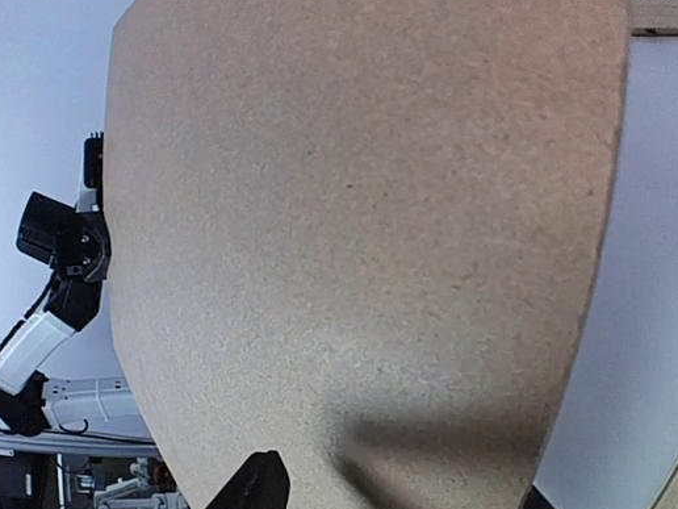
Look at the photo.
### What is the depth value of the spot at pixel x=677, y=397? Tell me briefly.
5 inches or so.

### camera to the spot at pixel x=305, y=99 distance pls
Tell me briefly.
Looks like 4 inches.

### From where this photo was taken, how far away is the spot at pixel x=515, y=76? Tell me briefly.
About 2 inches.

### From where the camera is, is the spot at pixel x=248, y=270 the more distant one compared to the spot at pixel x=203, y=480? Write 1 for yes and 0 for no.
0

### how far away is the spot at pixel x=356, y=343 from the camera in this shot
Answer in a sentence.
The camera is 4 inches from the spot at pixel x=356, y=343.

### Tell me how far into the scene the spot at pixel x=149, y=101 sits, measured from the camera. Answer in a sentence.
The depth is 9 inches.

